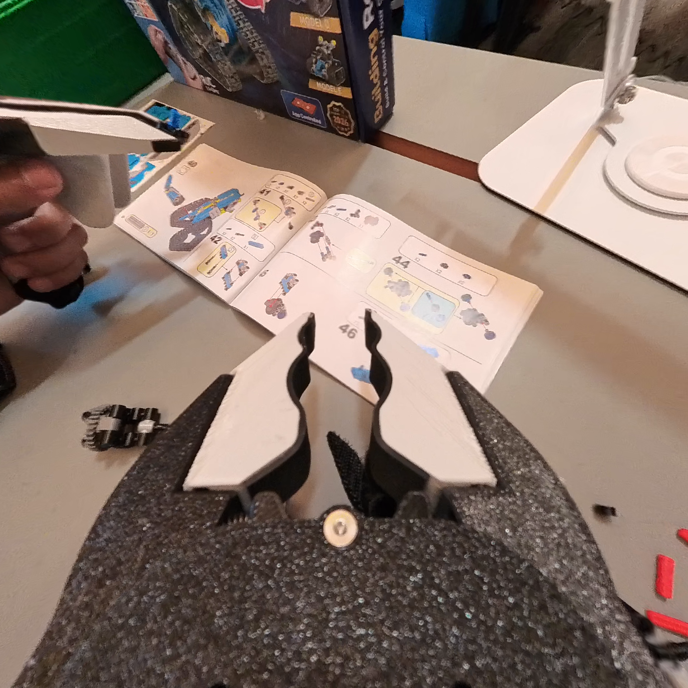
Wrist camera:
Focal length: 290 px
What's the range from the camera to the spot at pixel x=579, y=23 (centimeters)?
144.4
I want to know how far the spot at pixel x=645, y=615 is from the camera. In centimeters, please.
12.4
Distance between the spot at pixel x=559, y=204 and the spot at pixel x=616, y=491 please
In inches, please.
7.5
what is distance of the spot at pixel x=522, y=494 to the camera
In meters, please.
0.060
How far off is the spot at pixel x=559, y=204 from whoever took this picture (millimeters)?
213
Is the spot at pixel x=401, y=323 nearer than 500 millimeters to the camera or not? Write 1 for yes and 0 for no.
1
